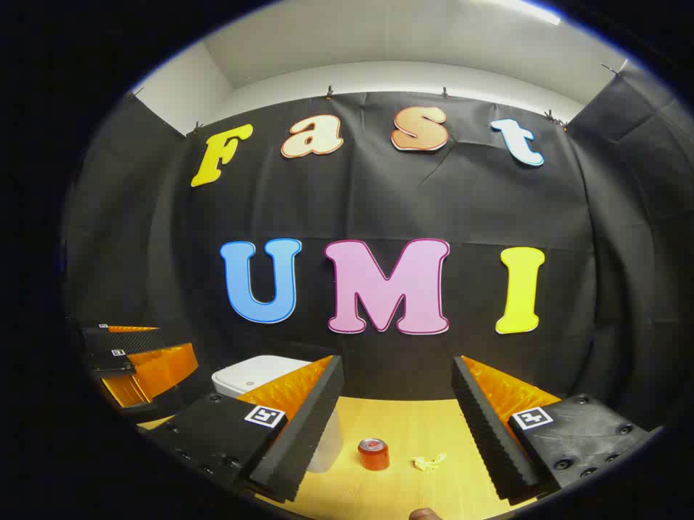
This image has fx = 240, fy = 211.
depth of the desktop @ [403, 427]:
0.468 m
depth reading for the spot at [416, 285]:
0.572 m
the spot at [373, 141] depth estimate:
0.672 m
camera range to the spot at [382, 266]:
0.599 m
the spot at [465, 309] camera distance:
0.543 m
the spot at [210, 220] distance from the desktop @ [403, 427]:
0.963 m
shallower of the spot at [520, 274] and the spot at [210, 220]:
the spot at [520, 274]
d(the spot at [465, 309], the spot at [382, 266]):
0.263 m
